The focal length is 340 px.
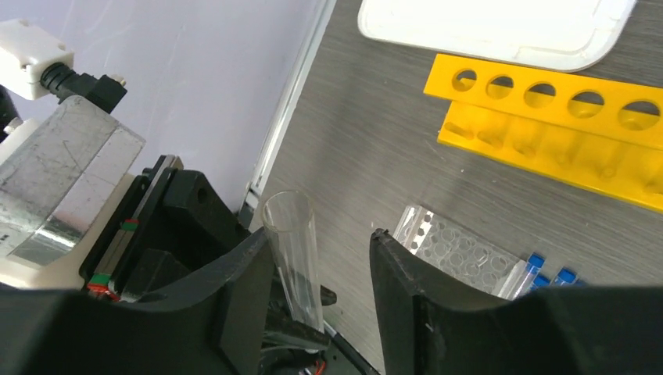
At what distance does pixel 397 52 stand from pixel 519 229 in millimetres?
265

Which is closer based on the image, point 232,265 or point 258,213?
point 232,265

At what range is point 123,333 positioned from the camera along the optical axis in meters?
0.044

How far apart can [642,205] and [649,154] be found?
0.146 feet

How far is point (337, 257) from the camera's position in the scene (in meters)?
0.500

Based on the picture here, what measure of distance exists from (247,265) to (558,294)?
3.12 inches

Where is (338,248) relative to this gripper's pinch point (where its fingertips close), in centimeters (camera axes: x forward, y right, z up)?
(34.9, 2.0, -6.5)

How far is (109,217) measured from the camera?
152 mm

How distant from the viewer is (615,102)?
9.41 inches

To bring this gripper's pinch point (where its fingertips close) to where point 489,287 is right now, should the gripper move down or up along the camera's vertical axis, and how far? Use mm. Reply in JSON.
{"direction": "down", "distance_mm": 86}

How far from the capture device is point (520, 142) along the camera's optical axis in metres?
0.343

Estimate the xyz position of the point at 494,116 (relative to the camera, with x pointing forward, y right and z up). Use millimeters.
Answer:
(358, 178, 80)

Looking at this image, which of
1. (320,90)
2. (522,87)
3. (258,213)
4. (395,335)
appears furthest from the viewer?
(258,213)

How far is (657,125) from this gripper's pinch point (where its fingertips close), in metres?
0.247

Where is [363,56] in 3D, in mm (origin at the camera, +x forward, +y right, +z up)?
(480, 51, 192)

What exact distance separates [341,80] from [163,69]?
25.4 cm

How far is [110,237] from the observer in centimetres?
14.8

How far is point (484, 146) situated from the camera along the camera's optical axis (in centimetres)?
36.4

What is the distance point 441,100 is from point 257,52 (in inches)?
12.54

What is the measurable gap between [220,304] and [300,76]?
0.536 metres

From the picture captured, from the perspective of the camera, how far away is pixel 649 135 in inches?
8.96

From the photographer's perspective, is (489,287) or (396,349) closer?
(396,349)

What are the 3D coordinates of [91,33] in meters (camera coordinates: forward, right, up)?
(0.399, -0.282, 0.189)

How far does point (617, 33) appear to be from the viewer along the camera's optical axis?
303mm

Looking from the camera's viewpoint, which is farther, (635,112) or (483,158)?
(483,158)

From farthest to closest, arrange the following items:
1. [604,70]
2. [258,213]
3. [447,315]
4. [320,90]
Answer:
1. [258,213]
2. [320,90]
3. [604,70]
4. [447,315]

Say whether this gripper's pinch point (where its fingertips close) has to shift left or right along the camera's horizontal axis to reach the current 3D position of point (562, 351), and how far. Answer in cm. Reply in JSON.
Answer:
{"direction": "right", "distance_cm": 2.6}
